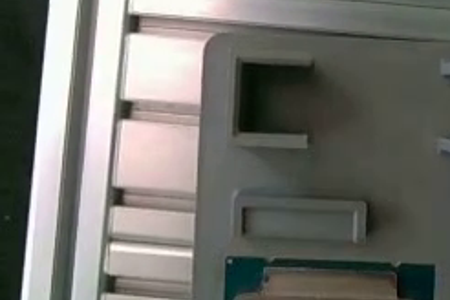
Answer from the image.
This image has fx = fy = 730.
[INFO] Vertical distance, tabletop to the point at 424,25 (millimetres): 0
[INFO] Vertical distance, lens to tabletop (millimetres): 335
